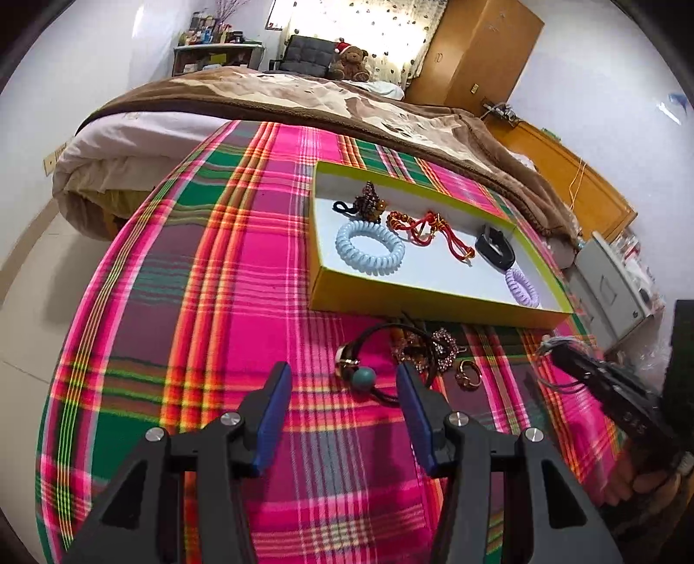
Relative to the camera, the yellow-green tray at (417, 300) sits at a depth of 15.6 centimetres.
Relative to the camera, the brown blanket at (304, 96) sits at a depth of 78.0 centimetres.
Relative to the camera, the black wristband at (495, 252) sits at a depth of 25.7 centimetres.
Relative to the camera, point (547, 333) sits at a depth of 22.8 centimetres.
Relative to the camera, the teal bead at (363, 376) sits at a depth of 13.1 centimetres.
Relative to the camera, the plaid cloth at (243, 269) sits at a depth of 16.1 centimetres.
